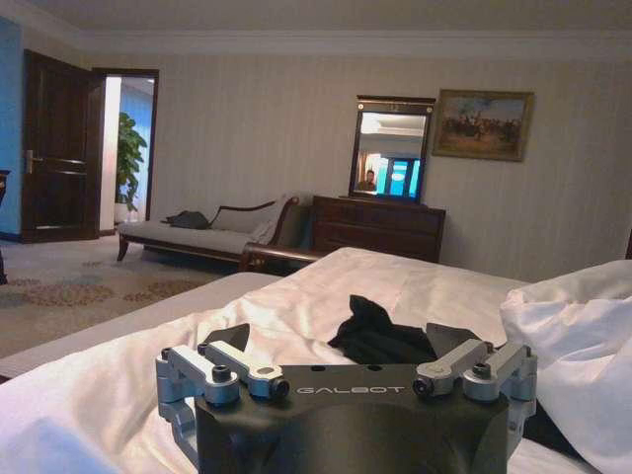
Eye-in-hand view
What depth does the camera see the shirt near column 379, row 335 at (feet)? Approx. 2.2ft.
How much distance separates the camera from the surface at column 105, row 190 (feet)? Approx. 16.1ft.
So how far is the shirt near column 379, row 335 from the surface at column 418, row 91 (feet)? Approx. 11.4ft.
Going by depth from the camera, is the surface at column 155, row 282 the nearer one relative to the surface at column 219, row 39? Answer yes or no. Yes.
camera to the surface at column 470, row 116 distance pls
Measure in feet. Approx. 11.6ft.
Say how far the surface at column 219, row 39 is from the surface at column 569, row 328. Measure in feet. Approx. 14.7ft.
how far the surface at column 155, row 282 from the surface at column 470, row 116
Measure in feet. Approx. 10.3ft.
Find the depth of the surface at column 418, row 91. Measure in feet. Approx. 12.0ft.
